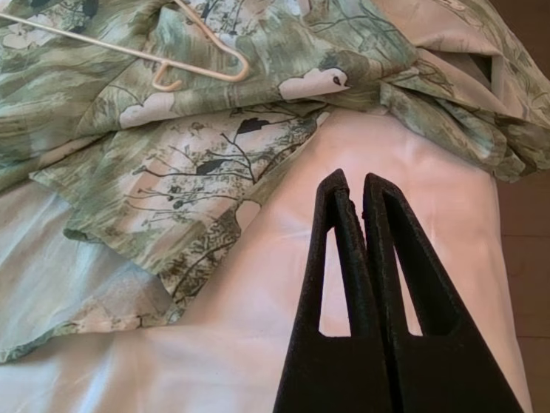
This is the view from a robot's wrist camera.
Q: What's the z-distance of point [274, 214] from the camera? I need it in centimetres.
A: 33.1
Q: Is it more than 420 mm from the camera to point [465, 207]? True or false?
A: False
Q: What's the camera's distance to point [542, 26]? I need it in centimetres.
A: 119.1
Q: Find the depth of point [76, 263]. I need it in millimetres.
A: 320
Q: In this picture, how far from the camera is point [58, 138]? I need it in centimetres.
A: 36.1
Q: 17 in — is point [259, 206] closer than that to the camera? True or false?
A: True
